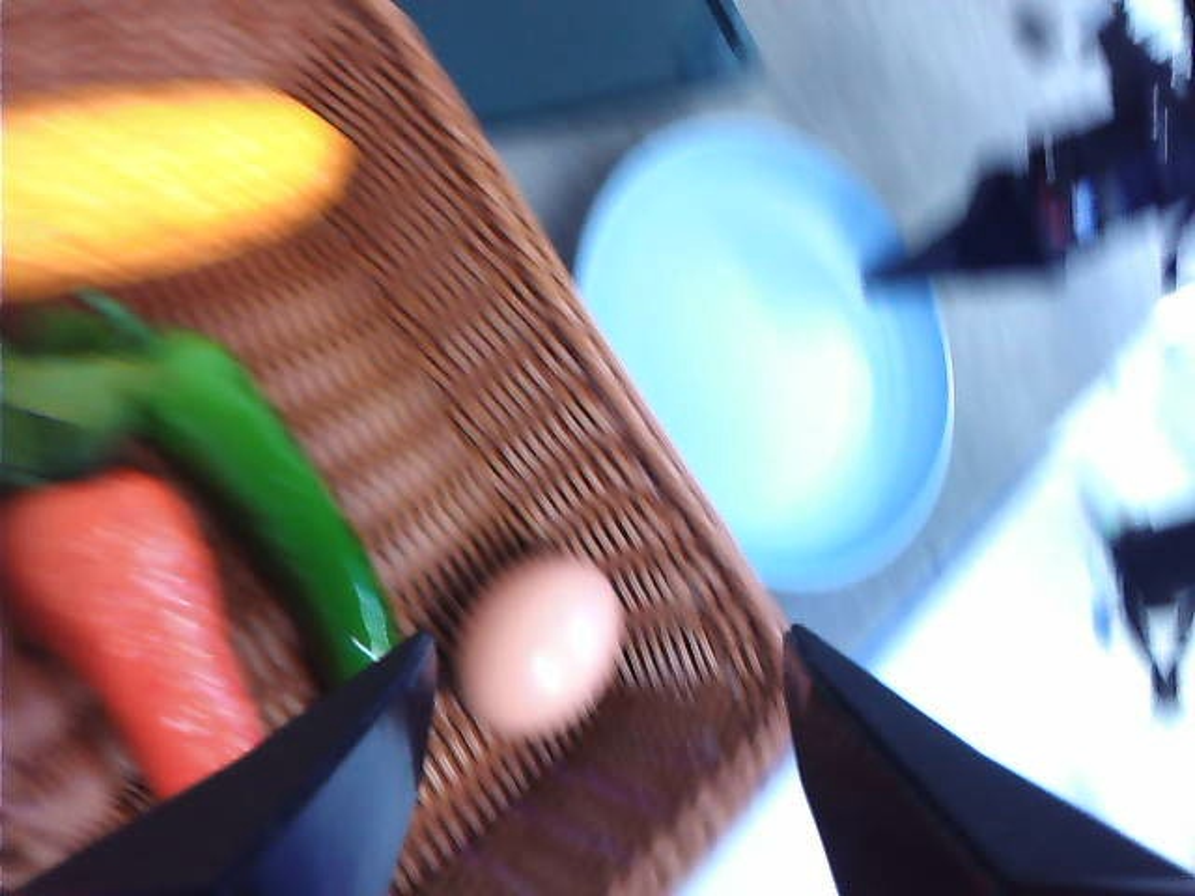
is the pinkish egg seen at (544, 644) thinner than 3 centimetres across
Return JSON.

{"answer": false}

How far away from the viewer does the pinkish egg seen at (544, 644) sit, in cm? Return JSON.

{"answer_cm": 25.0}

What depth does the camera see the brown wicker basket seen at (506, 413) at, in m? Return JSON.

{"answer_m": 0.289}

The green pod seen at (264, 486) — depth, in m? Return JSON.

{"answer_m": 0.224}

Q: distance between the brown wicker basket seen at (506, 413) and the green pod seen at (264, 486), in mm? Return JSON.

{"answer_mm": 88}

